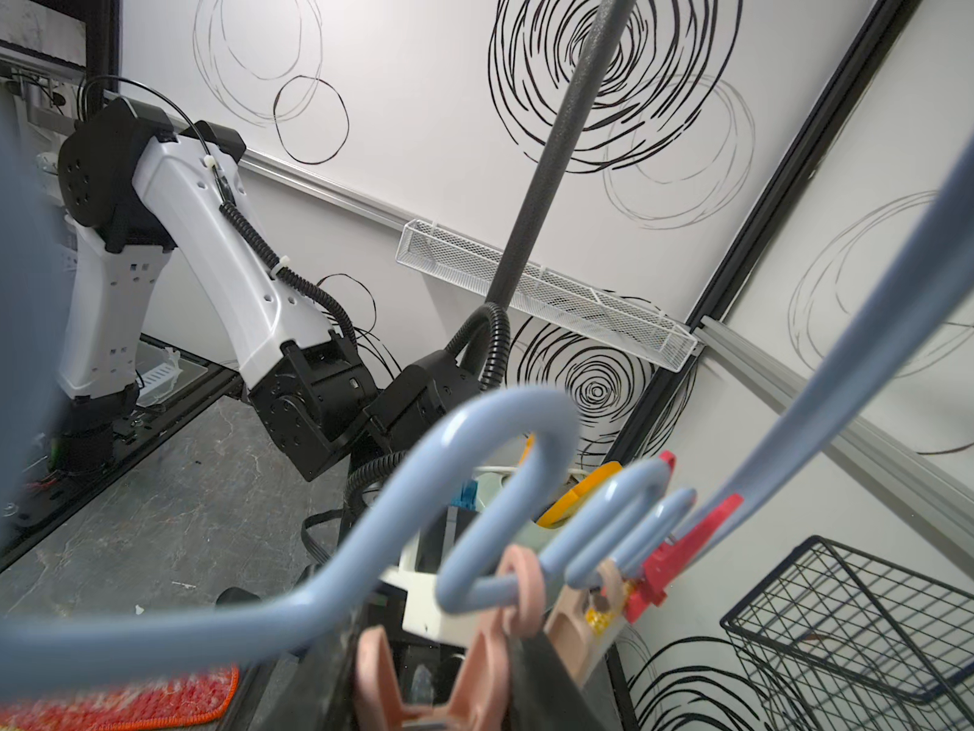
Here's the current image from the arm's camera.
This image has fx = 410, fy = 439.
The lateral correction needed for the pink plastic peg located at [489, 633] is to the right.
